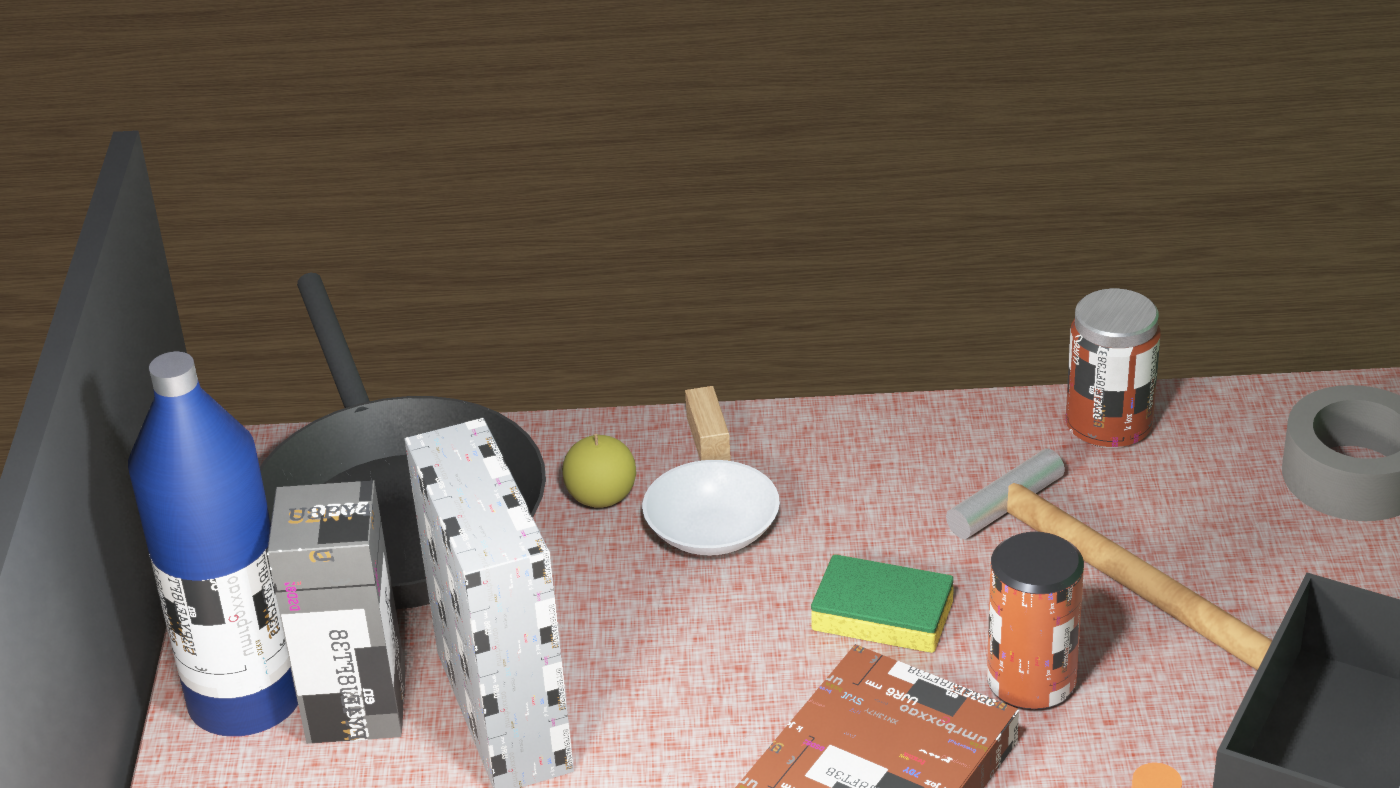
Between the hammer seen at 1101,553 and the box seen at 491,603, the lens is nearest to the box.
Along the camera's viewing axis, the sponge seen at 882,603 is 1.8 m out.
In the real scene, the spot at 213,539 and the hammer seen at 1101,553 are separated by 0.7 m, point to point.
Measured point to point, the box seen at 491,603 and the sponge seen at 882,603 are 0.3 m apart.
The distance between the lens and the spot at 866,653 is 1.8 m.
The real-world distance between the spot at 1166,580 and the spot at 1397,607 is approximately 0.2 m.
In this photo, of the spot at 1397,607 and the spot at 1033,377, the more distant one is the spot at 1033,377.
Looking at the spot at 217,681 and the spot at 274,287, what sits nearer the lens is the spot at 217,681.
